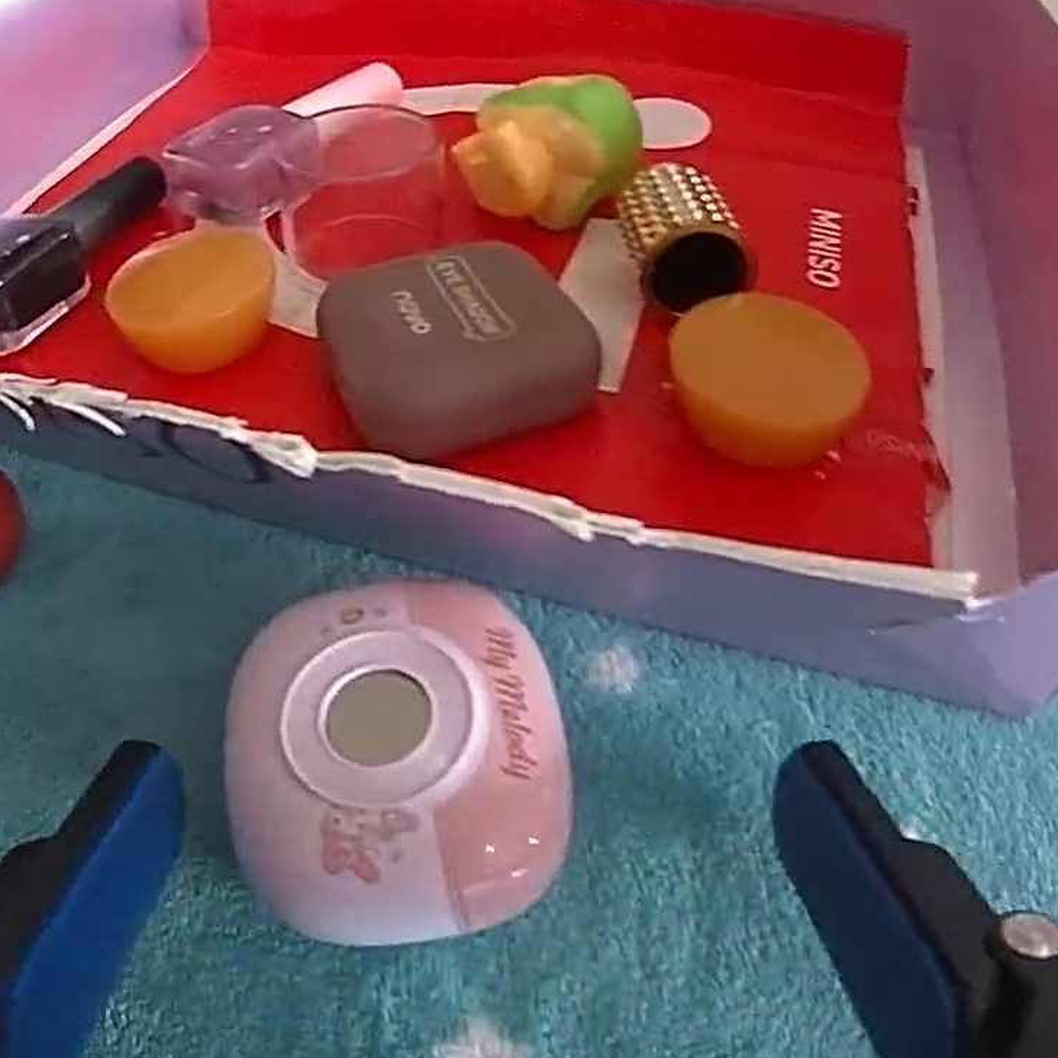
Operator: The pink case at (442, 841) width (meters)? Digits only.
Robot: 0.042
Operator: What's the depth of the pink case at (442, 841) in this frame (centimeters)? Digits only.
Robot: 9.7
